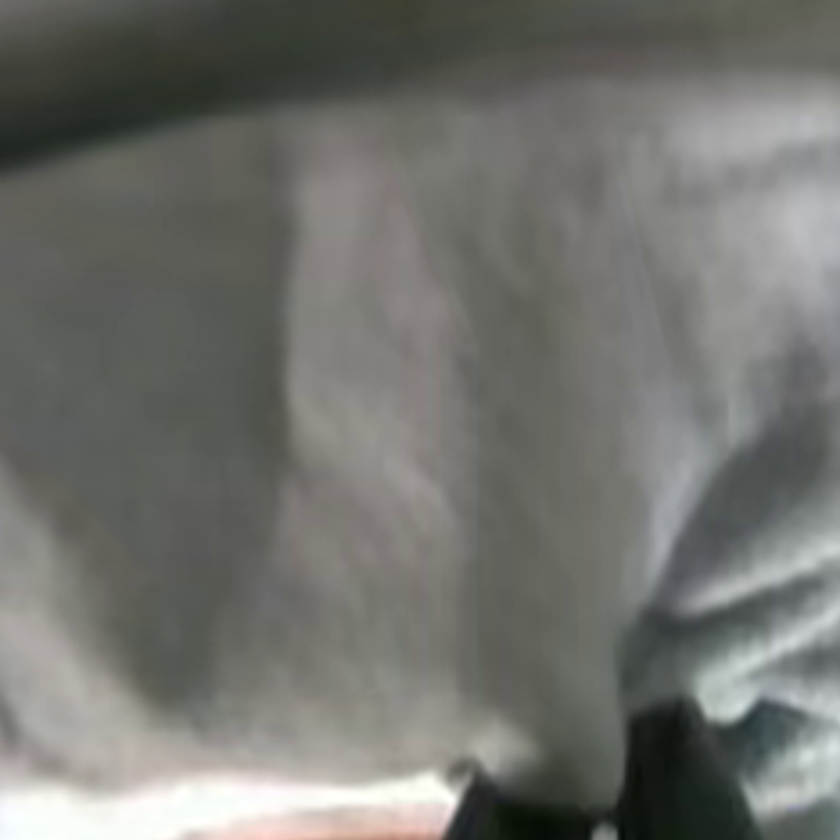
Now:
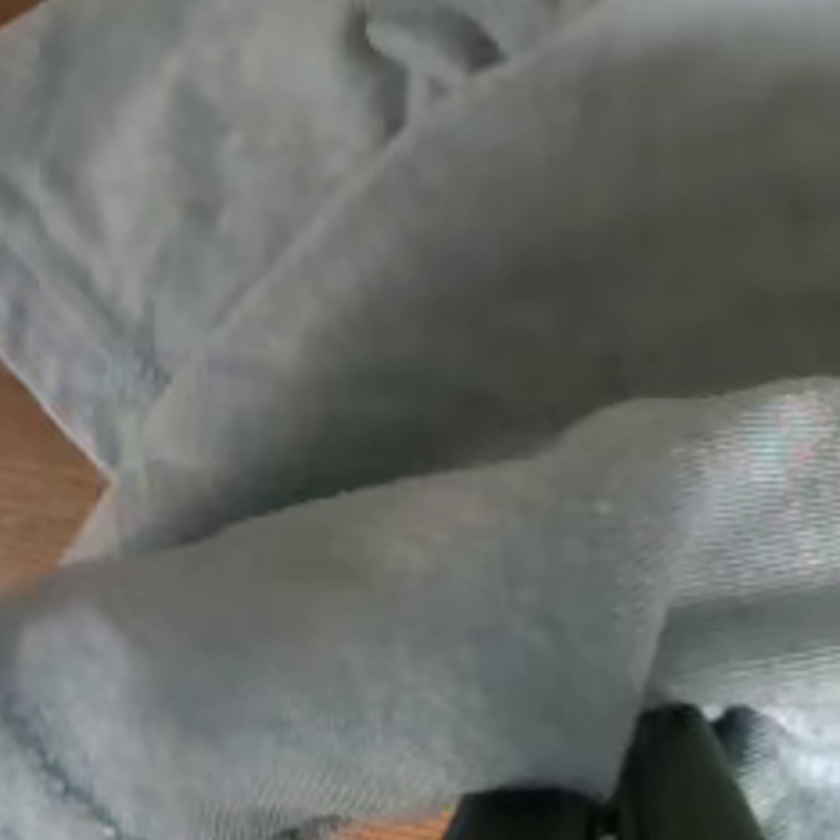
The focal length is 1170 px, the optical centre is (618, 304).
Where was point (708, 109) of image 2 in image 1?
out of view
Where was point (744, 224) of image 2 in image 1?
out of view
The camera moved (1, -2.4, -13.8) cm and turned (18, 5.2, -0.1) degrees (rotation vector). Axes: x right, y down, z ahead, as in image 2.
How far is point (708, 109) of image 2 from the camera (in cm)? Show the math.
In image 1: out of view, so can't triangulate
Depth by eye ≈ 24.3 cm
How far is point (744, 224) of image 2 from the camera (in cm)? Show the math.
In image 1: out of view, so can't triangulate
Depth by eye ≈ 24.3 cm
